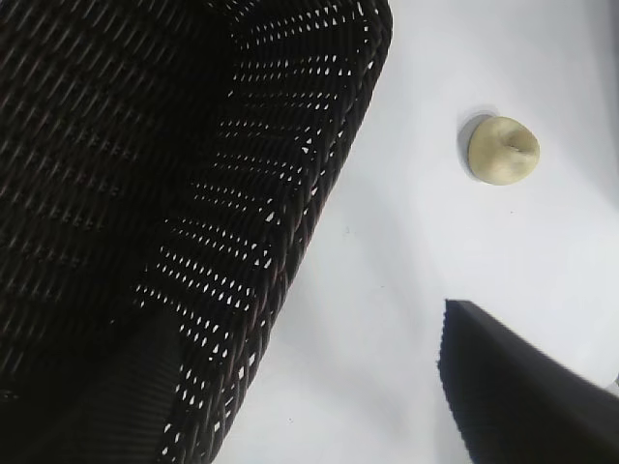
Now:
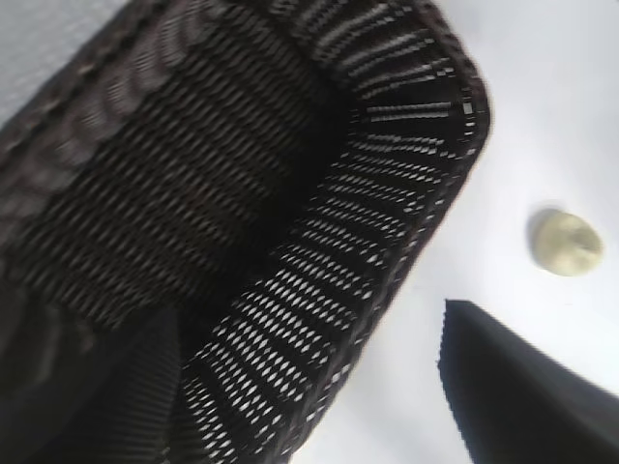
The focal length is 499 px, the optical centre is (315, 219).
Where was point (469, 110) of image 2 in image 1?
[360, 12]
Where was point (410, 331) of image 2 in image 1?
[345, 279]
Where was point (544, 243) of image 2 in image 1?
[477, 153]
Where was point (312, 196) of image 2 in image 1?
[197, 151]
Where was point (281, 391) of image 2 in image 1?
[182, 398]
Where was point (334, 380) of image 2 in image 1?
[242, 374]
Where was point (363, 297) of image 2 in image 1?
[263, 267]
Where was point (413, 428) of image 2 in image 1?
[366, 378]
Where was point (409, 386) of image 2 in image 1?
[354, 336]
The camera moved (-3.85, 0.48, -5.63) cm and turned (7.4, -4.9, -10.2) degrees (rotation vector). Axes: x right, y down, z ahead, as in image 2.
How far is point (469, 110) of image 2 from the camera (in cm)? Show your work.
In image 1: (360, 12)
Lens distortion: small
Without the rotation = (360, 12) rotated by (-7.4, 4.9, 10.2) degrees = (430, 96)
Disparity in x = 430 - 469 = -39 px
Pixels from centre = 430 - 315 = 115 px
Depth = (focal length * move right - pixels from centre * move ahead) / disparity = (499 * (-3.85) - 115 * (-5.63)) / (-39) = (-1921.15 - (-647.45)) / (-39) = -1273.7 / (-39) = 32.7 cm
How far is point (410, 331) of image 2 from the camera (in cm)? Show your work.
In image 1: (345, 279)
Lens distortion: small
Without the rotation = (345, 279) rotated by (-7.4, 4.9, 10.2) degrees = (372, 355)
Disparity in x = 372 - 410 = -38 px
Pixels from centre = 372 - 315 = 57 px
Depth = (focal length * move right - pixels from centre * move ahead) / disparity = (499 * (-3.85) - 57 * (-5.63)) / (-38) = (-1921.15 - (-320.91)) / (-38) = -1600.24 / (-38) = 42.1 cm
